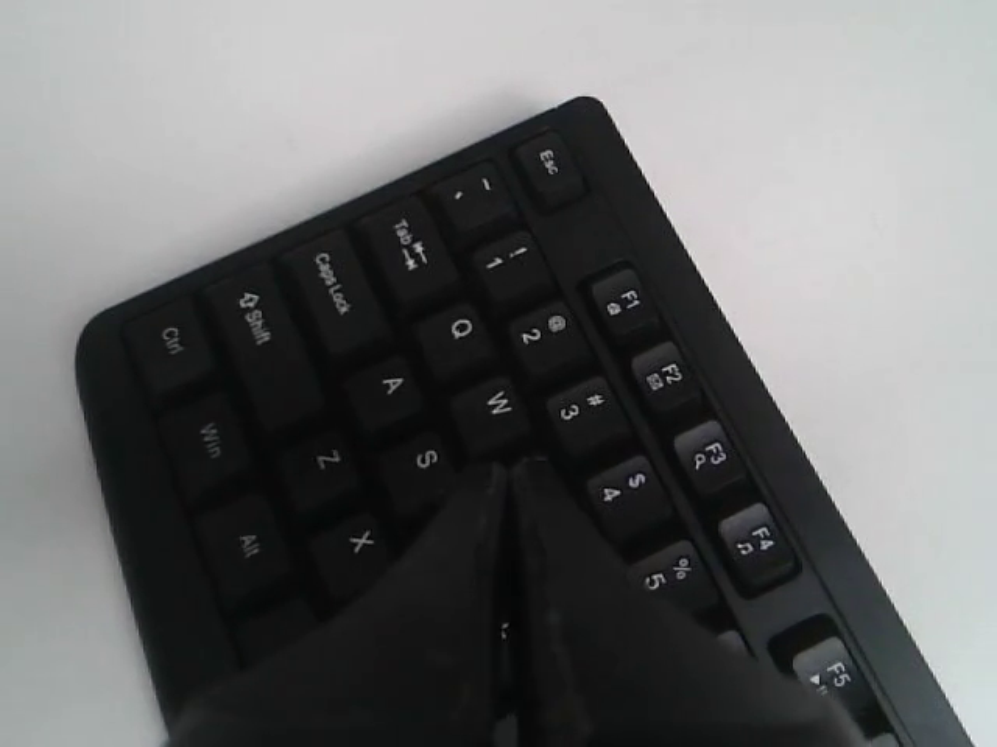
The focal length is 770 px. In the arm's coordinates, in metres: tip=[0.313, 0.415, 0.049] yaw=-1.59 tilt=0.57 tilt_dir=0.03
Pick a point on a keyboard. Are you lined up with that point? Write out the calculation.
Keyboard: pixel (507, 304)
Where the gripper would land: (505, 541)
Offset right in the image ≈ 0.000 m
Offset up in the image ≈ 0.053 m
Image right, in the arm's axes = (cos(yaw), sin(yaw)) = (cos(-1.59), sin(-1.59)) = (-0.019, -1.000)
Image up, in the arm's axes = (-sin(yaw), cos(yaw)) = (1.000, -0.019)
Move = offset right · image right + offset up · image up = 0.000 · (-0.019, -1.000) + 0.053 · (1.000, -0.019) = (0.053, -0.001) m
Target = tip + move = (0.313, 0.415) + (0.053, -0.001) = (0.366, 0.414) m
Distance to move = √(0.053² + (-0.001)²) = 0.053 m
Lined up (within 0.02 m)? 0.053 ≥ 0.02, so no
